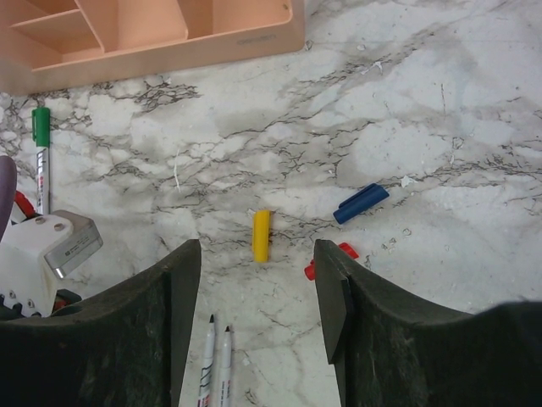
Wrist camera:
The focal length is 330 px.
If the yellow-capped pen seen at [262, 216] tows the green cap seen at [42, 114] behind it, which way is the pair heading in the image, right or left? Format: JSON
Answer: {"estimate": "right"}
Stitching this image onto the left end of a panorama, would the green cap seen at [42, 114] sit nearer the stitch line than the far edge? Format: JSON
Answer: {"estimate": "no"}
